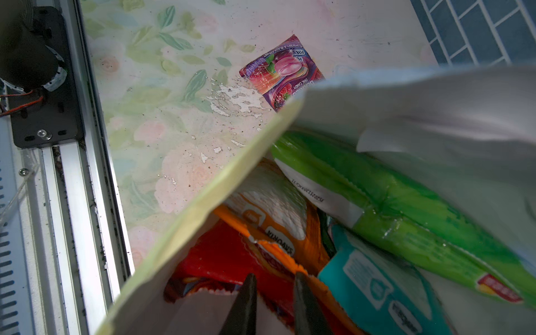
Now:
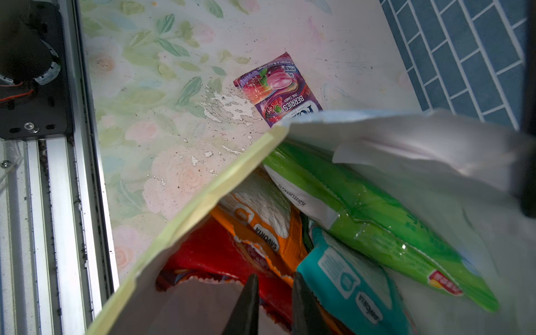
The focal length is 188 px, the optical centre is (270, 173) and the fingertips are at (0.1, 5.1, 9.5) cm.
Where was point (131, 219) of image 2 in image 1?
[145, 220]
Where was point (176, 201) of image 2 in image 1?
[188, 200]
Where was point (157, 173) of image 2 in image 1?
[167, 172]
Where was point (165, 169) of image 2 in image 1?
[175, 168]
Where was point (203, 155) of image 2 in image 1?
[212, 151]
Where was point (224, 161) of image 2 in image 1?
[234, 156]
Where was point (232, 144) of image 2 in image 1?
[241, 138]
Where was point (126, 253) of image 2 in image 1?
[142, 253]
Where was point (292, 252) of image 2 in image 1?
[310, 255]
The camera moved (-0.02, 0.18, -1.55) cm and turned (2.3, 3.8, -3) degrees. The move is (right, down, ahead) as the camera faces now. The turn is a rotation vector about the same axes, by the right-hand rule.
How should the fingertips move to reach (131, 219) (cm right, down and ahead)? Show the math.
Same point in image 1: (145, 220)
Lens distortion: small
Without the rotation = (145, 220) rotated by (-2.3, -3.8, 3) degrees = (122, 223)
Disparity in x = 122 - 131 = -9 px, too small to triangulate
Depth ≈ 27.2 cm
Right of the camera ≈ -20.1 cm
Down from the camera ≈ 6.1 cm
Offset = (right, down, depth) - fingertips = (-20.1, 6.1, 27.2) - (0.1, 5.1, 9.5) = (-20.2, 1.0, 17.7) cm
Between the fingers? no
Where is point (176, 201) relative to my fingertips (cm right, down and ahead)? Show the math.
Same point in image 1: (188, 200)
Lens distortion: small
Without the rotation = (188, 200) rotated by (-2.3, -3.8, 3) degrees = (171, 204)
Disparity in x = 171 - 176 = -5 px, too small to triangulate
Depth ≈ 29.0 cm
Right of the camera ≈ -14.5 cm
Down from the camera ≈ 4.0 cm
Offset = (right, down, depth) - fingertips = (-14.5, 4.0, 29.0) - (0.1, 5.1, 9.5) = (-14.6, -1.1, 19.5) cm
Between the fingers? no
